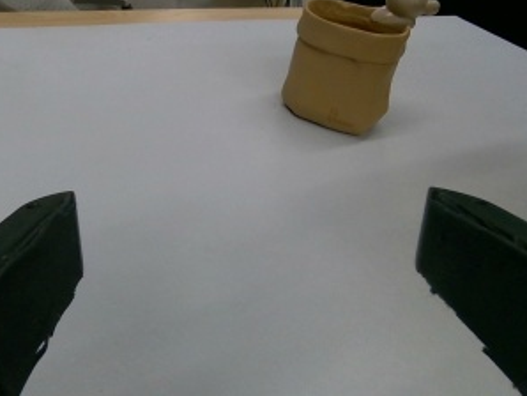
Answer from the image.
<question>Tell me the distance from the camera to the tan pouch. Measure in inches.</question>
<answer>10.4 inches</answer>
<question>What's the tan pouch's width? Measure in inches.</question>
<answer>2.8 inches</answer>
